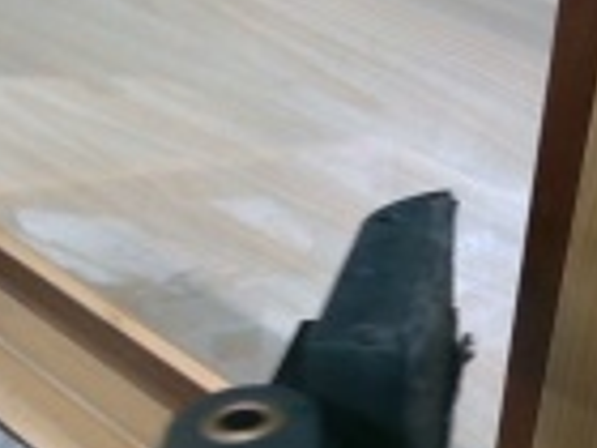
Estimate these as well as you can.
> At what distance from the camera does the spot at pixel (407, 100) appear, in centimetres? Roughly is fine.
35cm
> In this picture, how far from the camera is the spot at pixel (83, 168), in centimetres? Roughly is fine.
37cm
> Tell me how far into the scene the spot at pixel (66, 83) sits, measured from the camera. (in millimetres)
402mm
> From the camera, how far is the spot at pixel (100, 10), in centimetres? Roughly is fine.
42cm
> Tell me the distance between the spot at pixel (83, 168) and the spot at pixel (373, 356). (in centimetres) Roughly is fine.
31cm
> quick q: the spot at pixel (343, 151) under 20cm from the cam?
no
